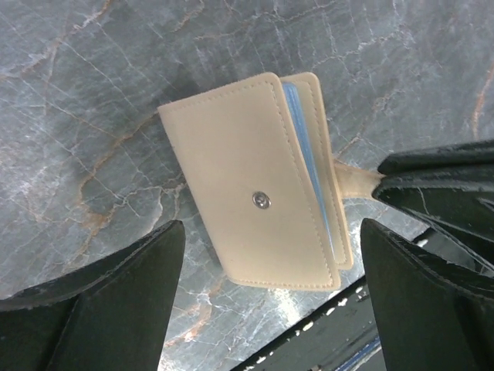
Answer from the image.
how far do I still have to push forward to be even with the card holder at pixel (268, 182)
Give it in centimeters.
~1.6cm
